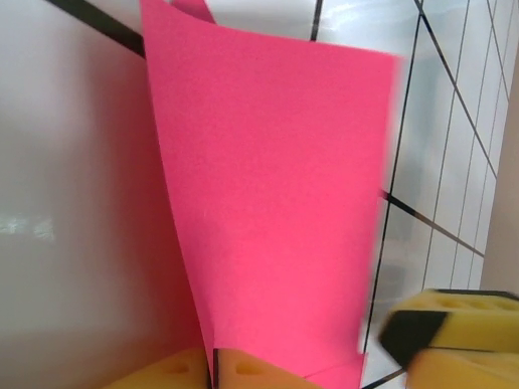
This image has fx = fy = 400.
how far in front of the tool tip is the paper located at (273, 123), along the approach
4.0 centimeters

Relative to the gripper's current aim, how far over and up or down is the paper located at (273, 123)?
right: 1.6 centimeters / up: 4.9 centimeters

